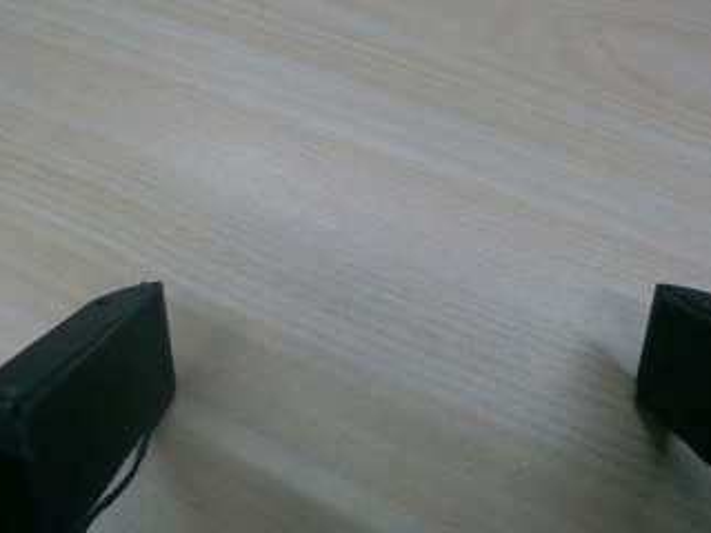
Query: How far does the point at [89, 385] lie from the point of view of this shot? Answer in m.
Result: Approx. 0.061 m
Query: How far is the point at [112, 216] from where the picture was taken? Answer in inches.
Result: Approx. 4.7 in
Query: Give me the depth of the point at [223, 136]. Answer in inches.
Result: Approx. 5.1 in
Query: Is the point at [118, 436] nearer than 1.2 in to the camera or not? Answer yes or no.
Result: No
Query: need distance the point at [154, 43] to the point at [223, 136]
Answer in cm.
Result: Approx. 4.5 cm
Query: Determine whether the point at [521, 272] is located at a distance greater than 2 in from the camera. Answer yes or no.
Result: Yes
